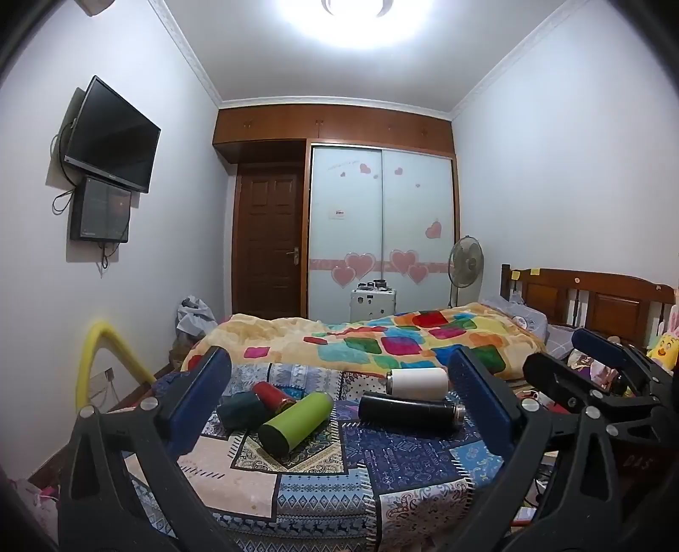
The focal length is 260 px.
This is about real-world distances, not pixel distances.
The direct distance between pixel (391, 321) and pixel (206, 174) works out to 2.22 meters.
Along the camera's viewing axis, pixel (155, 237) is 1.46 meters out.
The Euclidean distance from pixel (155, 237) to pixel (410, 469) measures 1.88 meters.
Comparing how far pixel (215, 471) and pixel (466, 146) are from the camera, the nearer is pixel (215, 471).
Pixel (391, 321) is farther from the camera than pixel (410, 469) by 1.06 meters.
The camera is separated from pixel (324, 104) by 2.30 meters.
